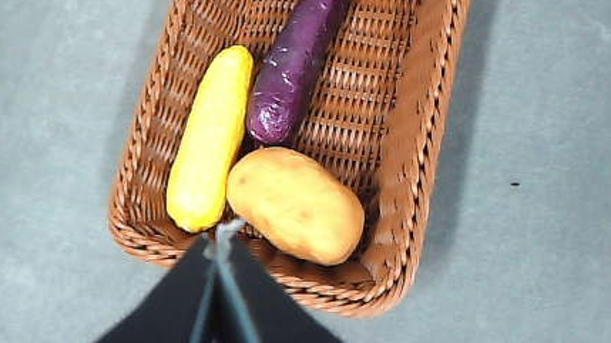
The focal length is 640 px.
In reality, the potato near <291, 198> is 0.054 meters wide.
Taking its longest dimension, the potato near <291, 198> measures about 0.086 meters.
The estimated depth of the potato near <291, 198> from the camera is 0.377 meters.
